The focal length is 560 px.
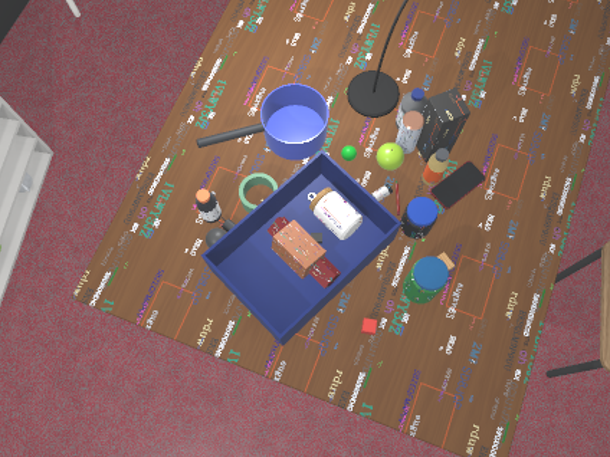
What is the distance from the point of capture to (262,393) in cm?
212.6

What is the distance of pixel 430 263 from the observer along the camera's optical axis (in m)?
1.22

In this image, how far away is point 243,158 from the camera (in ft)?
4.81

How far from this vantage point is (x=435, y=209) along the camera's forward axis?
1.30m

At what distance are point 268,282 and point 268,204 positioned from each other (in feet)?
0.62

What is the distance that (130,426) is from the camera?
2091mm

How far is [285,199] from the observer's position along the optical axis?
1380mm

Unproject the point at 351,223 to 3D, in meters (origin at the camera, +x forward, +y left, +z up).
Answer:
(1.318, -0.110, 0.012)

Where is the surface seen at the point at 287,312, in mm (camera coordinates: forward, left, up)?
(1326, 43, -201)

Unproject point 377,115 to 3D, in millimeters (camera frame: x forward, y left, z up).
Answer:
(1488, -193, 299)

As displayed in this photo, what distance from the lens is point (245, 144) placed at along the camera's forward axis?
1479 mm

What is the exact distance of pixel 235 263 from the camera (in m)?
1.37

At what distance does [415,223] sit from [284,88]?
483 mm

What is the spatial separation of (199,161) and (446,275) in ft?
2.28

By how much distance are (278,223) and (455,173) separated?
47.8cm

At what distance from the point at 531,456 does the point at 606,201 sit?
1.11 meters

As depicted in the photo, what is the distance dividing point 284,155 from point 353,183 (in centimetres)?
22.9

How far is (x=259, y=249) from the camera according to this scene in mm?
1379
